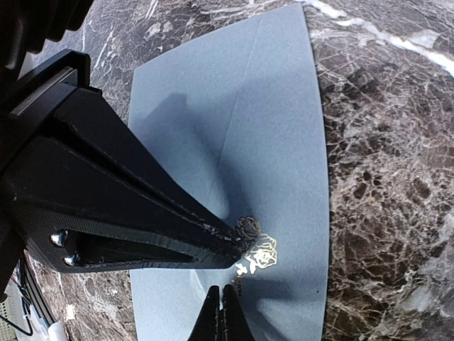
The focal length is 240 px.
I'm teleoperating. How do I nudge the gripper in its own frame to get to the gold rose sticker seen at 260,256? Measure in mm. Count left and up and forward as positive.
[-15, 18, 5]
